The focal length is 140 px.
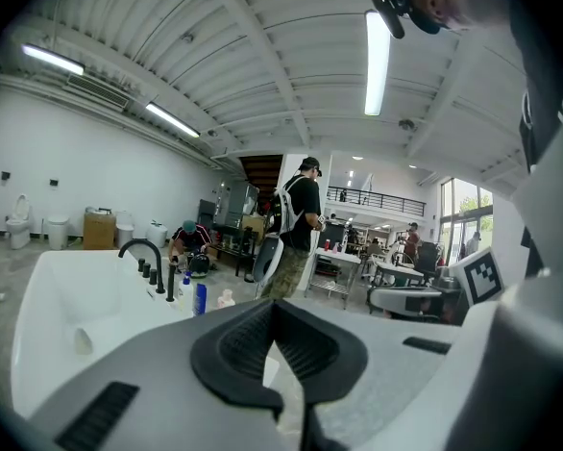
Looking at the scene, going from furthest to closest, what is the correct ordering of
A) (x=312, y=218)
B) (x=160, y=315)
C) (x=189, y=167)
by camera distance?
(x=189, y=167) > (x=312, y=218) > (x=160, y=315)

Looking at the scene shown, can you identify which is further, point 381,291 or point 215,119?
point 215,119

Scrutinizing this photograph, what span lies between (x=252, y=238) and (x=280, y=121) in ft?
7.708

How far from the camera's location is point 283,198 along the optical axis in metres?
1.261

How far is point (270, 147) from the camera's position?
2.979 m

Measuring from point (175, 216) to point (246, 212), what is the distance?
2.168 metres

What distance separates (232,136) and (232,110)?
0.894 metres

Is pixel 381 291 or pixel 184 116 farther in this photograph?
pixel 184 116

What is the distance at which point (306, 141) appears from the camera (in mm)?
2598

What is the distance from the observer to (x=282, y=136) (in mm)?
2825

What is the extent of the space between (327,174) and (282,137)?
1.283m

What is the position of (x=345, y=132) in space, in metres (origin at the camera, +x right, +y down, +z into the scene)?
(1.178, -1.703, 2.294)

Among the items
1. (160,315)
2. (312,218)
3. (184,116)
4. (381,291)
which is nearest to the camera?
(381,291)

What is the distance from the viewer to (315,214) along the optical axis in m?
1.176

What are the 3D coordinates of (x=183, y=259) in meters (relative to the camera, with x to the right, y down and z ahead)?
(-1.722, 0.593, 2.215)

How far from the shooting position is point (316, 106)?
184.3 cm

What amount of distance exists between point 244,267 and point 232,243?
1.890ft

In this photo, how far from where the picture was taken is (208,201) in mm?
4504

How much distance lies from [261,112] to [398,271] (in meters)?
3.407

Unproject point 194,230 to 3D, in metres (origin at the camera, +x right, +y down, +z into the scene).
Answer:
(-1.419, 0.074, 2.138)

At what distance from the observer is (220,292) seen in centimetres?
180.7

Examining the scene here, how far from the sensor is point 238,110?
211.4cm

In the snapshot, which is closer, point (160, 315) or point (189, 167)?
point (160, 315)
